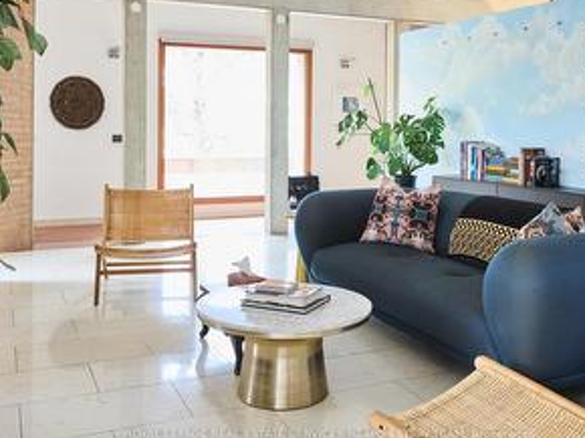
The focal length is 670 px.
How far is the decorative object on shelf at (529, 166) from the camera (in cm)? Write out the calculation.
Opposite edges: (532, 147), (532, 186)
True span ≈ 34.2 cm
Span in pixels = 186 - 147 = 39 px
Distance = focal length · true span / span in pixels = 670 · 34.2 / 39 = 587.5 cm
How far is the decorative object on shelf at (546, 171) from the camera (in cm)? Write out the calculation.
Opposite edges: (546, 155), (546, 188)
True span ≈ 28.0 cm
Span in pixels = 188 - 155 = 33 px
Distance = focal length · true span / span in pixels = 670 · 28.0 / 33 = 568.5 cm
